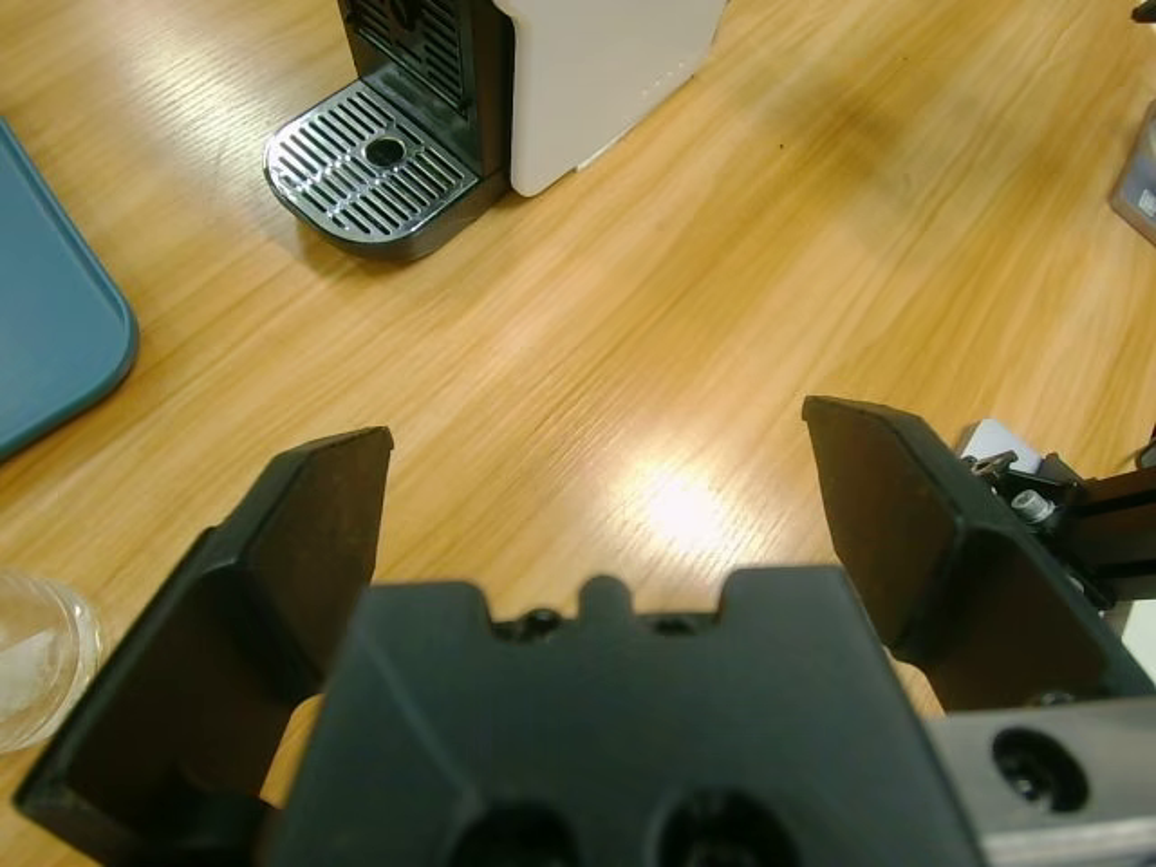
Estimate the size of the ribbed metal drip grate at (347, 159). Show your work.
True span ≈ 7.8 cm
Endpoints: (299, 118), (421, 223)
Apparent span = √((421 − 299)² + (223 − 118)²) = 161 px
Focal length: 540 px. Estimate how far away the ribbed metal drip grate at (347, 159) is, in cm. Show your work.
Distance = focal length × true span ÷ apparent span = 540 × 7.8 ÷ 161 = 26.2 cm
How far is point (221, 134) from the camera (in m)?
0.27
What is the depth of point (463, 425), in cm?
25.5
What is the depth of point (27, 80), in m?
0.26
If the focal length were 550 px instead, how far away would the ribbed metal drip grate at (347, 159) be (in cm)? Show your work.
Distance = focal length × true span ÷ apparent span = 550 × 7.8 ÷ 161 = 26.6 cm
